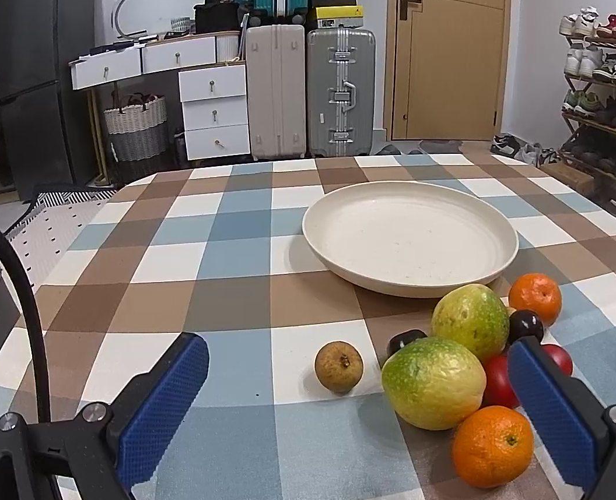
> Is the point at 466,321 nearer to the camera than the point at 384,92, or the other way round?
The point at 466,321.
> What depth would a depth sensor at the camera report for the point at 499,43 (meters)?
Estimated at 2.117 meters.
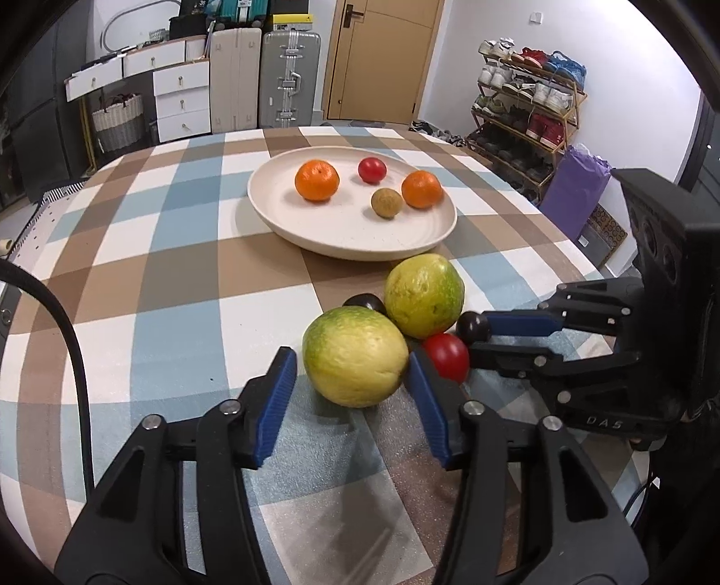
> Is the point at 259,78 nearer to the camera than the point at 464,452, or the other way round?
The point at 464,452.
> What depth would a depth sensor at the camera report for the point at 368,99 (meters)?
Estimated at 2.151 meters.
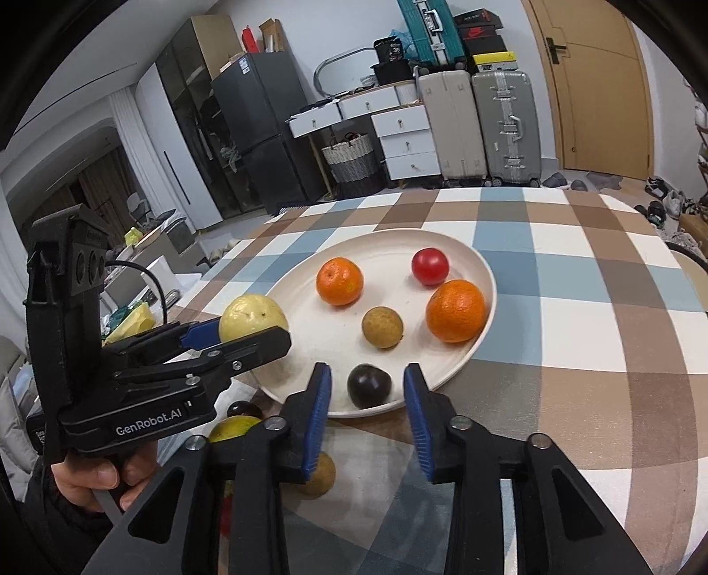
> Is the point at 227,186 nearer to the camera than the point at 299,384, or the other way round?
The point at 299,384.
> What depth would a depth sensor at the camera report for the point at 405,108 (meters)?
Estimated at 1.420 meters.
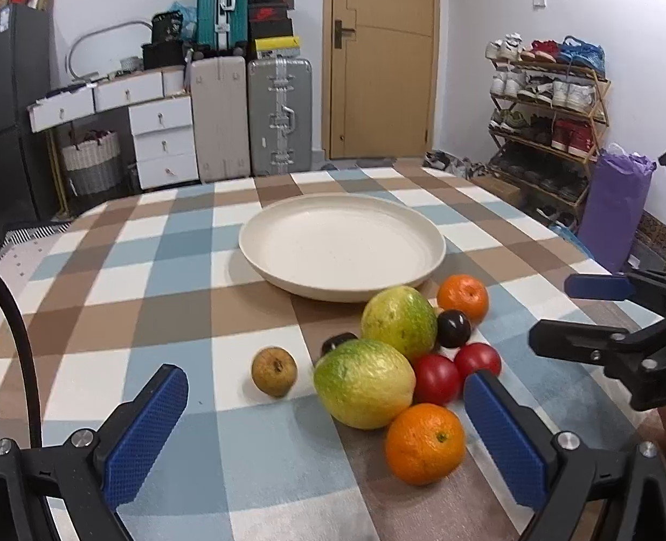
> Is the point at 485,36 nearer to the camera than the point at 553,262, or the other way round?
The point at 553,262.
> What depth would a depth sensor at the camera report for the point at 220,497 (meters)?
Estimated at 0.150 meters.
